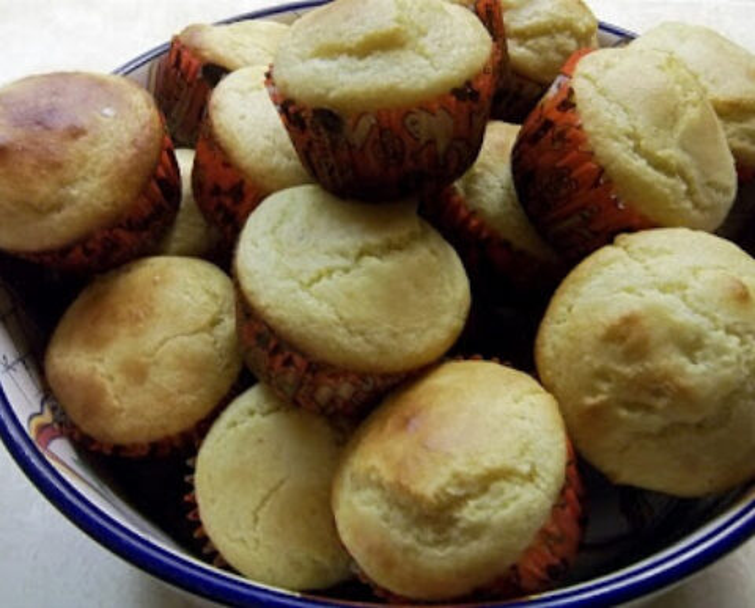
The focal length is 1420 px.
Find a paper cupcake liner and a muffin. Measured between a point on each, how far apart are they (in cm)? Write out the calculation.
Paper cupcake liner: at (390, 140), depth ≈ 41.7 cm
Muffin: at (461, 487), depth ≈ 38.4 cm
Offset across the image ≈ 10.0 cm
Depth offset = 41.7 - 38.4 = 3.3 cm
Straight-line distance = √(offset across the image² + depth offset²) = √(10.0² + 3.3²) = 10.5 cm
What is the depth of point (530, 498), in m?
0.388
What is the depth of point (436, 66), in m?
0.417
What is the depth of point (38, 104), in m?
0.465
